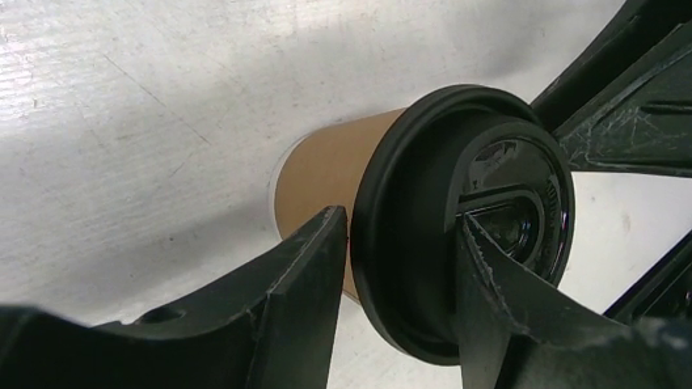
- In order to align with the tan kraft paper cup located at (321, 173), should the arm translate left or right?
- Left.
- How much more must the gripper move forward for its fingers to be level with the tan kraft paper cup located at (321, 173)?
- Around 31 millimeters.
